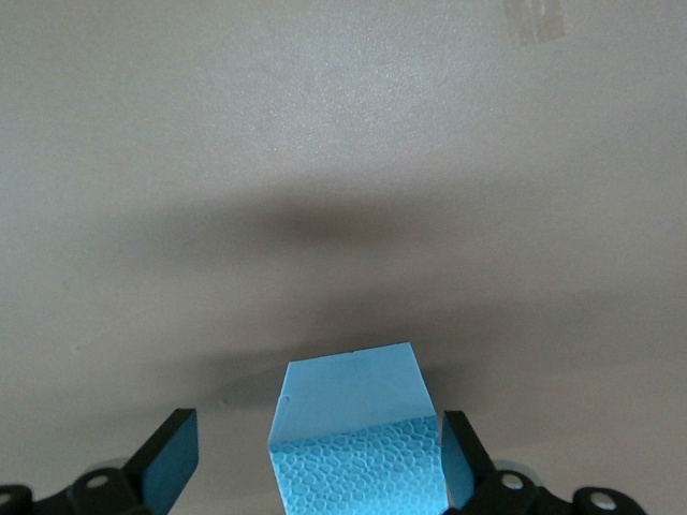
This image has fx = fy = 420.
> Quick one: lateral offset from the jaws to the block @ (354, 429)? Spell it out.
Thirteen millimetres to the right
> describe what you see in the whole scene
a light blue block with a bumpy, pebbled front face sits on a plain greyish surface at the bottom of the view. black gripper fingers with blue inner pads are on either side of it. there are soft shadows across the surface and a strip of pale tape near the top right.
> Estimate how far from the lens the block @ (354, 429) is. Spell it out.
One hundred forty-two millimetres
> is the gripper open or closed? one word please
open
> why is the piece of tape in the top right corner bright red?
it isn't red, the tape near the top right is a pale, see-through beige.
